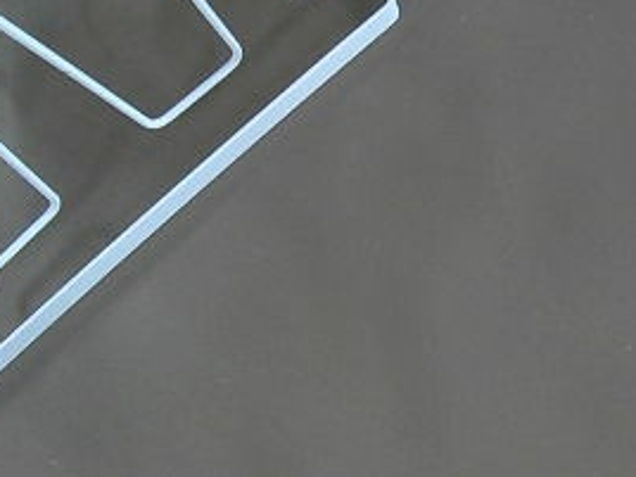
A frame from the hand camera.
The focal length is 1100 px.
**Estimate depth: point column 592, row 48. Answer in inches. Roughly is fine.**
16 in.

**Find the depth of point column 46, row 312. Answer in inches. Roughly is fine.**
17 in.

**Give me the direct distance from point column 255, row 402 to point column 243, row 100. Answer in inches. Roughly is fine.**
4 in.

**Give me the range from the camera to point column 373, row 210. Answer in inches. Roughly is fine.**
16 in.

